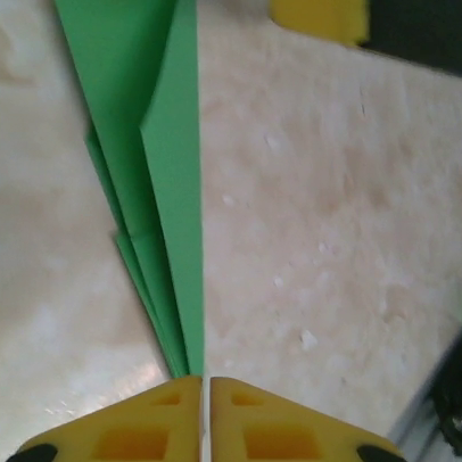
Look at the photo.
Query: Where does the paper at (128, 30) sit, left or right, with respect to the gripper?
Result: left
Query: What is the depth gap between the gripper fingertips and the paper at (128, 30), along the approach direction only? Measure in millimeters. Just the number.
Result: 142
